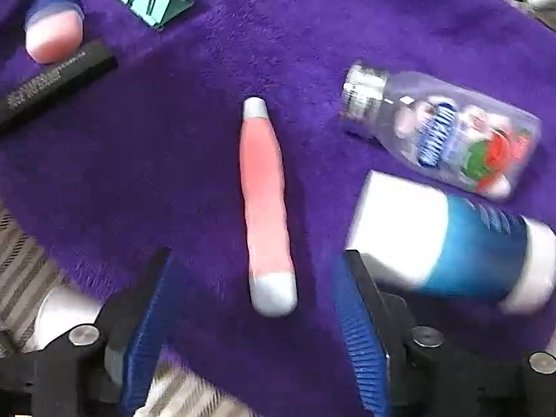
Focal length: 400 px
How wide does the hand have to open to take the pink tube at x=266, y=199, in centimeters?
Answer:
1.6 cm
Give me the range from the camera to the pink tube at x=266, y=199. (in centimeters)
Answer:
15.0 cm
